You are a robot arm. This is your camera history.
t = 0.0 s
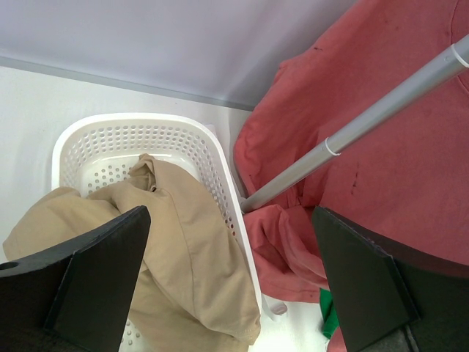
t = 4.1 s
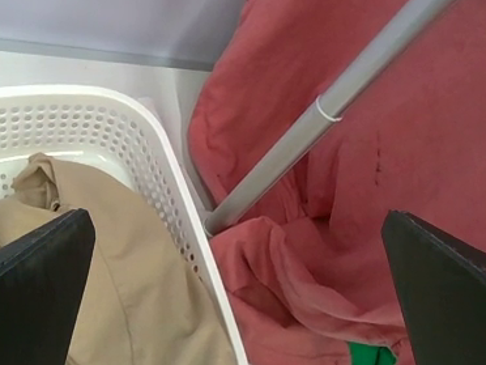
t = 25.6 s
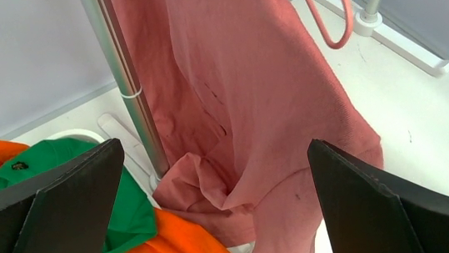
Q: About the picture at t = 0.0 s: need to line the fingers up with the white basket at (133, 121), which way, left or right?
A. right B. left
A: B
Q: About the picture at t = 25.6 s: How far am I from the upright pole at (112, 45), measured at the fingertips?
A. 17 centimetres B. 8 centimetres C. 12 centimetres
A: A
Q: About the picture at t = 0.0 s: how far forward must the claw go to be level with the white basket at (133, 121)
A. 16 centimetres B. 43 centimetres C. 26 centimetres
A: C
